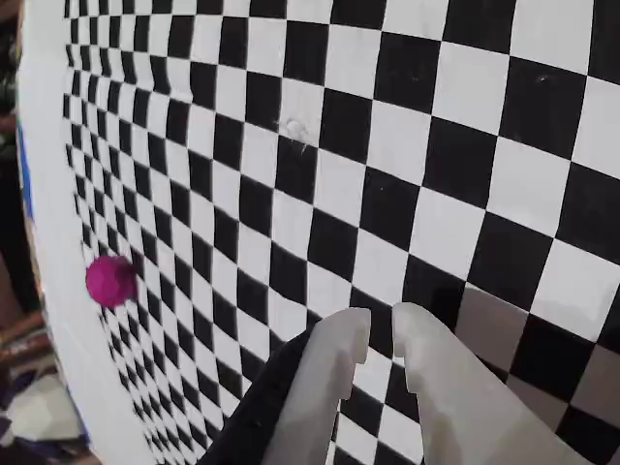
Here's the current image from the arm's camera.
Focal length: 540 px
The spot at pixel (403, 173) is 0.0 cm above the work surface.
